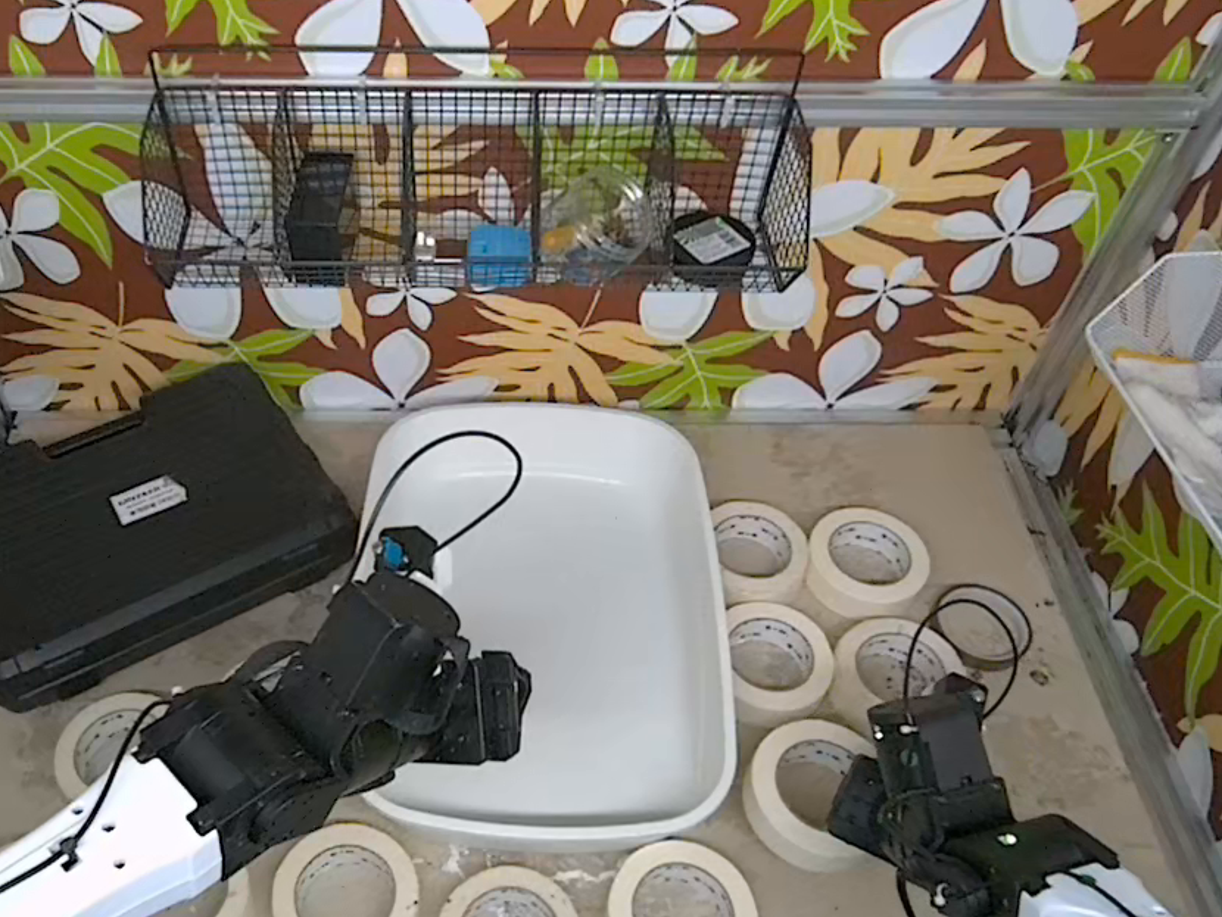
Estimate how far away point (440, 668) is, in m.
0.56
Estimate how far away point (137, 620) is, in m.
0.98
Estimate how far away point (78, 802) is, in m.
0.49
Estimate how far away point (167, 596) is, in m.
1.00
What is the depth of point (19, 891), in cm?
45.8
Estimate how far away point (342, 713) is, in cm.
54.8
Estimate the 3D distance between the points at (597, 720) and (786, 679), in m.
0.19
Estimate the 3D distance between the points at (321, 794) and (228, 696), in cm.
7.7
